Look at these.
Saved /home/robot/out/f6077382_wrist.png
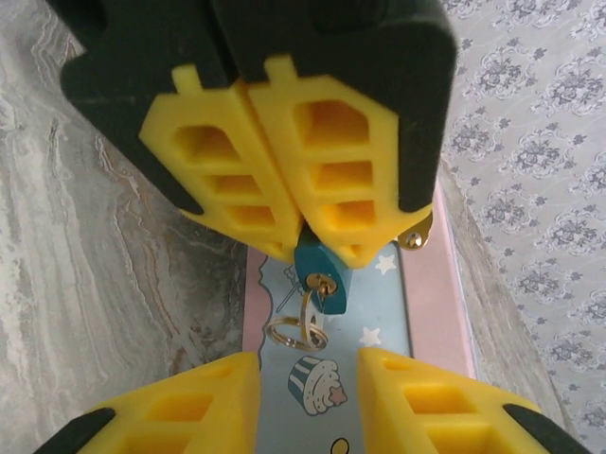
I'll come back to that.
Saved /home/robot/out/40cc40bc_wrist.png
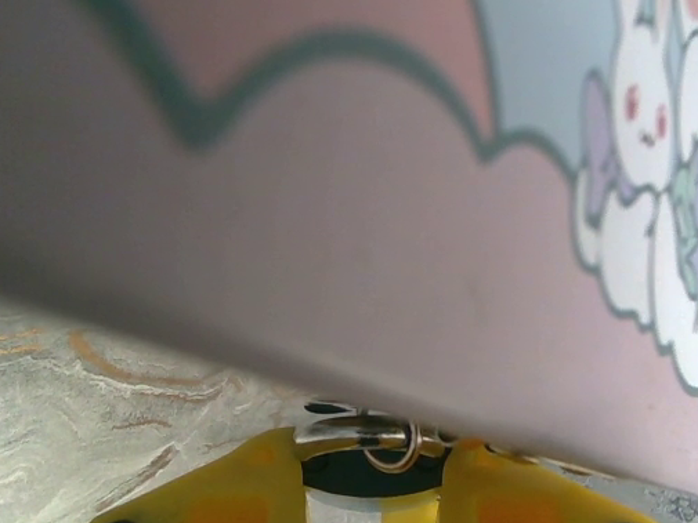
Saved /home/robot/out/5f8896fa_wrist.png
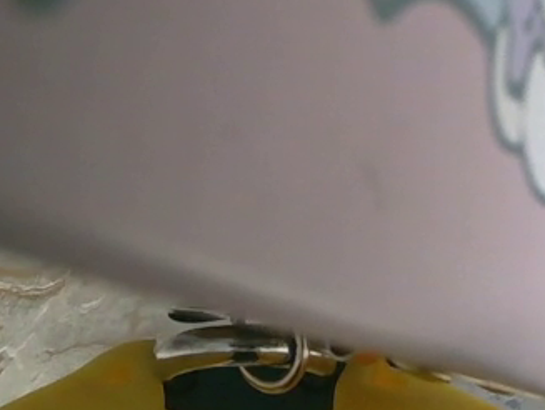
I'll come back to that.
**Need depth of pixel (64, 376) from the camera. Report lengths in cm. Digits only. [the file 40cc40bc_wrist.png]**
11.8

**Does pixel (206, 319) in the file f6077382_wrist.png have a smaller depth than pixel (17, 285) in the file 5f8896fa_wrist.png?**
No

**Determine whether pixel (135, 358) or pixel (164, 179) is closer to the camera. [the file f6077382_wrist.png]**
pixel (164, 179)

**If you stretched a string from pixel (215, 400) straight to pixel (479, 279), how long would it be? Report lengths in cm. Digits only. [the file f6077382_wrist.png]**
45.5

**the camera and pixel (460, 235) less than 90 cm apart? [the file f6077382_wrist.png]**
Yes

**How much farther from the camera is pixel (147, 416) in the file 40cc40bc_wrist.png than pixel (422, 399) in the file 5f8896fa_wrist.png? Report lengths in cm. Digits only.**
6.2

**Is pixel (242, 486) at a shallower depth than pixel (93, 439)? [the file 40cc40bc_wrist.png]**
Yes

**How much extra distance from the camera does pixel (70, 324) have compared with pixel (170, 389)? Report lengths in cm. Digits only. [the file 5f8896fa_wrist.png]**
8.3

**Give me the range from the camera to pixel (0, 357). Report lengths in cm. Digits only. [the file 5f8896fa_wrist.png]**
14.7

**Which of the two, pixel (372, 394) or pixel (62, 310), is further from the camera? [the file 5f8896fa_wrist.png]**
pixel (62, 310)

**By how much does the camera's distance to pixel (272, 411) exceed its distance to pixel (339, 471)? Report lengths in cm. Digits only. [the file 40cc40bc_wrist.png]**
9.9

